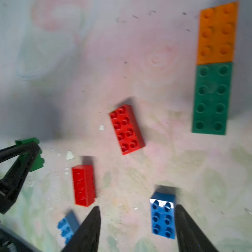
[INFO] nearer item, the blue brick near (x=163, y=215) vs the orange brick near (x=215, y=32): The orange brick
[INFO] the long green brick near (x=210, y=97) to point (x=120, y=228) straight line: 24 cm
[INFO] point (x=120, y=228) observed depth: 24 cm
